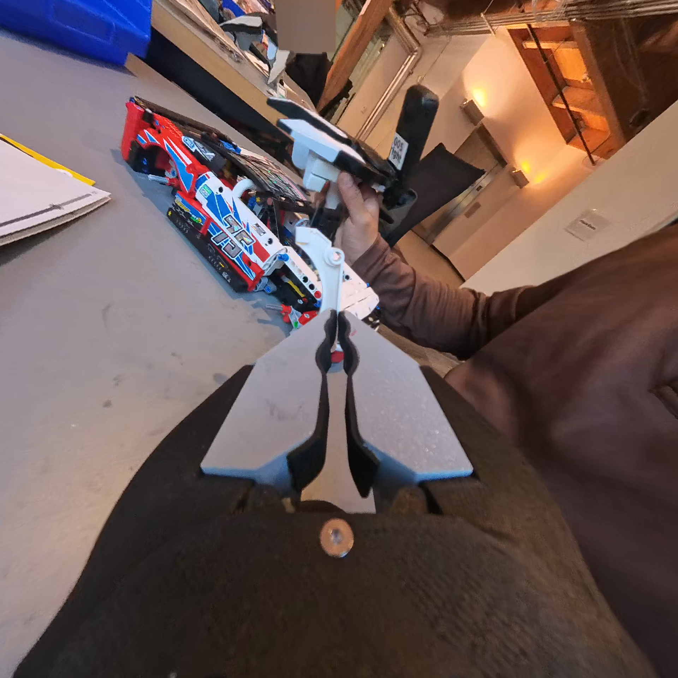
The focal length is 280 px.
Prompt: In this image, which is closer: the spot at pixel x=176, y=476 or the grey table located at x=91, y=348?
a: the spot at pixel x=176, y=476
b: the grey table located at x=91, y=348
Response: a

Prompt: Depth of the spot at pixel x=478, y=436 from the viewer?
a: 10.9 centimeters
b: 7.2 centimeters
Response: b

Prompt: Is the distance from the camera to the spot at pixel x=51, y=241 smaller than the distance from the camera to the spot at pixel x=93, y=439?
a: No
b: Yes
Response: a

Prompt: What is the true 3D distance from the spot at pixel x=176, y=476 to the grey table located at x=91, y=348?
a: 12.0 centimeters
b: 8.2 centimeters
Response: a

